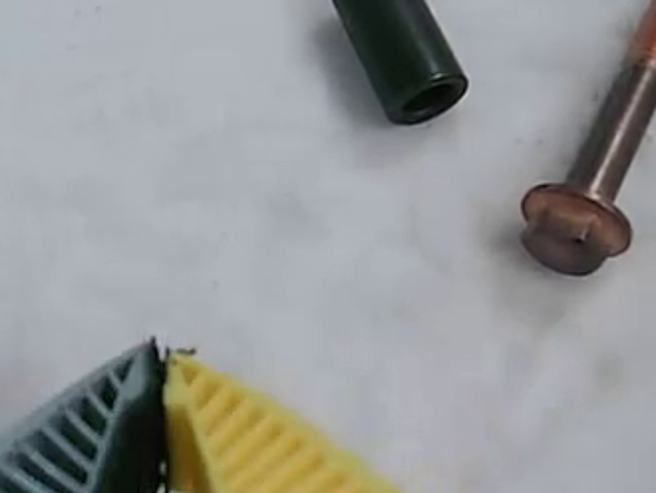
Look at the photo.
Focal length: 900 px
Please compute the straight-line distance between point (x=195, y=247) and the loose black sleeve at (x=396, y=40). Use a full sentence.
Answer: Taking depth into account, point (x=195, y=247) and the loose black sleeve at (x=396, y=40) are 6.0 centimeters apart.
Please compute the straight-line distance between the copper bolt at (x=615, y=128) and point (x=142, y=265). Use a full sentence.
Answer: Taking depth into account, the copper bolt at (x=615, y=128) and point (x=142, y=265) are 10.0 centimeters apart.
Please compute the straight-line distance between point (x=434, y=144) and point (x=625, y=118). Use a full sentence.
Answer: Taking depth into account, point (x=434, y=144) and point (x=625, y=118) are 3.7 centimeters apart.
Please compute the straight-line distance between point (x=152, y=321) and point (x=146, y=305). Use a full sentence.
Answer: Taking depth into account, point (x=152, y=321) and point (x=146, y=305) are 0.4 centimeters apart.
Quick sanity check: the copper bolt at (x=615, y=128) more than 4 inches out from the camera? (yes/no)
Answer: yes
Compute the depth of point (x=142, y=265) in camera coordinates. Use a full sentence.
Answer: Looking through the camera, point (x=142, y=265) is about 18.7 centimeters away.
